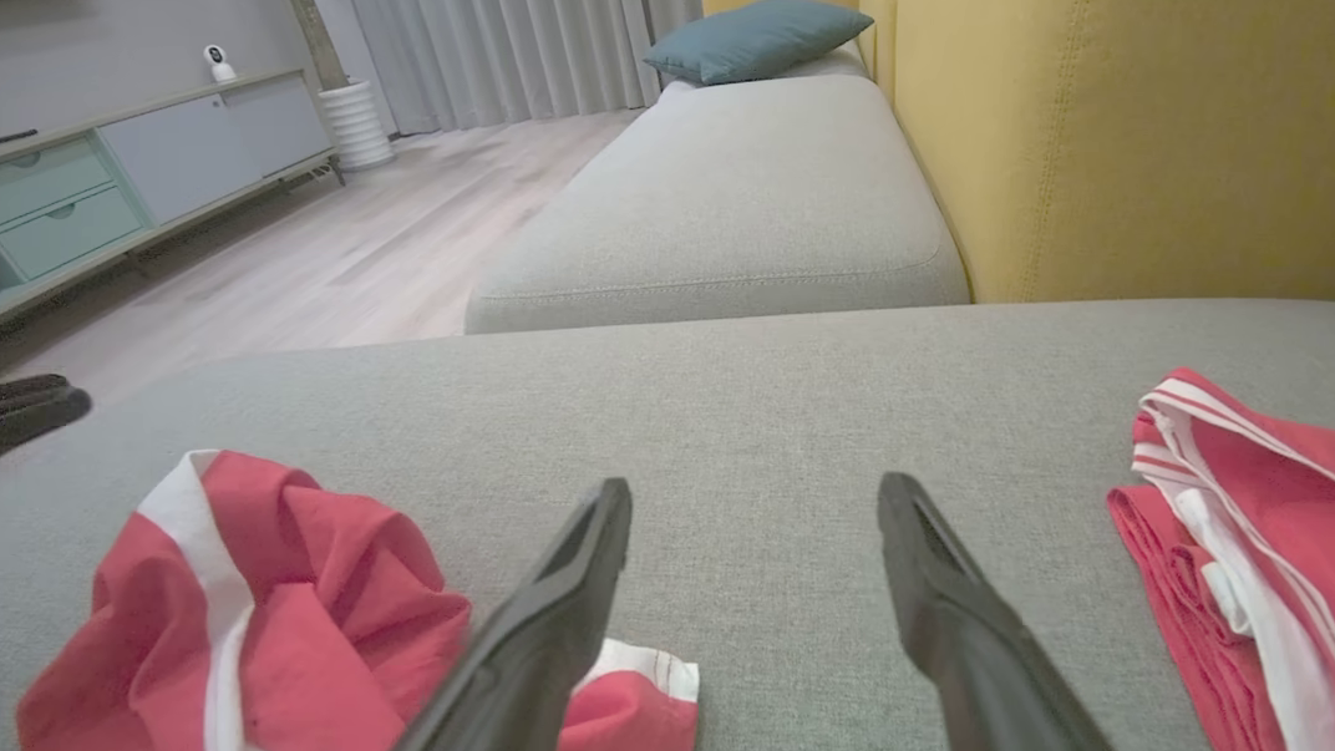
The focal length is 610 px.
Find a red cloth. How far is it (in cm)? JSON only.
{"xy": [221, 705], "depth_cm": 17.1}
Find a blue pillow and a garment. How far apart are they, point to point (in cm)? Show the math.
Blue pillow: pixel (746, 42), depth ≈ 148.5 cm
Garment: pixel (1333, 547), depth ≈ 20.8 cm
Difference in the image plane ≈ 104.4 cm
Depth difference = 148.5 - 20.8 = 127.7 cm
Straight-line distance = √(difference in the image plane² + depth difference²) = √(104.4² + 127.7²) = 164.9 cm
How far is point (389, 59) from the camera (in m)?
3.449
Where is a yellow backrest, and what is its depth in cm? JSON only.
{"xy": [1167, 101], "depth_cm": 43.5}
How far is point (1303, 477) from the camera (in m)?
0.227
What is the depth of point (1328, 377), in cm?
33.0
